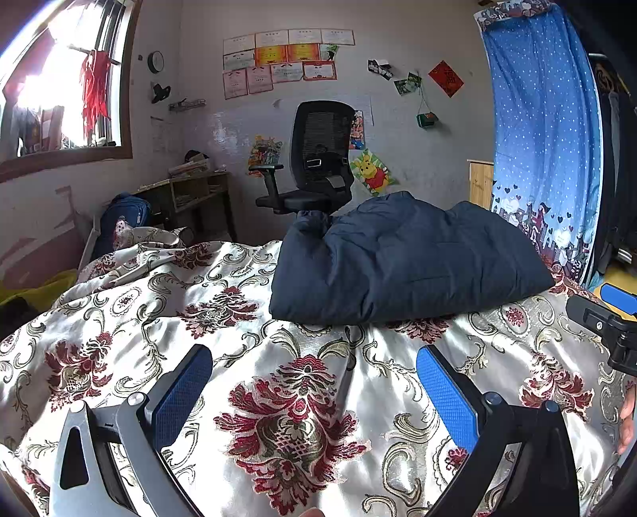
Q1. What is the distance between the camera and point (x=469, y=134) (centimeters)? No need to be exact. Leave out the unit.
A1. 176

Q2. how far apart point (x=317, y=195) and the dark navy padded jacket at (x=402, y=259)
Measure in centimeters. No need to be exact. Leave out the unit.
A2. 91

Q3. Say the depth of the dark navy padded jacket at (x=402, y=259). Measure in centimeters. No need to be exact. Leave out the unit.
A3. 34

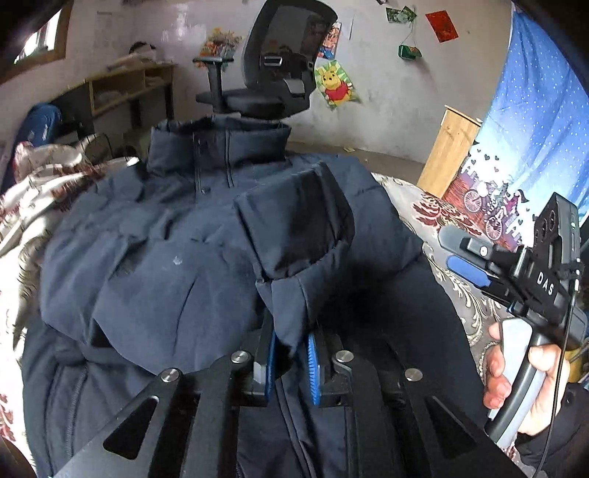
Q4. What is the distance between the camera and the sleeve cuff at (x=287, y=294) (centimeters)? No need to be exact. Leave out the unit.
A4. 9

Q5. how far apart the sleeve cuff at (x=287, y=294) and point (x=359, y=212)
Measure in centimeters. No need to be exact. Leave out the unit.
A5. 20

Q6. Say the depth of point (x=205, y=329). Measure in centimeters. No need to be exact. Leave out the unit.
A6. 13

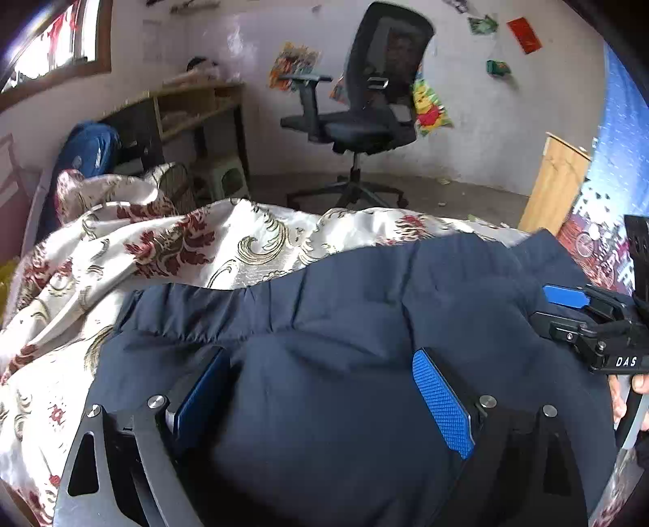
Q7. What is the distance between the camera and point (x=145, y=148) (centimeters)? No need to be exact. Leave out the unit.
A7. 45

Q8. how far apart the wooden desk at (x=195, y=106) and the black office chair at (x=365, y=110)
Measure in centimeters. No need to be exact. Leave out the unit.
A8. 63

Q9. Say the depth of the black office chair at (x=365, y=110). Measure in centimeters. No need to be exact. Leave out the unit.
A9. 66

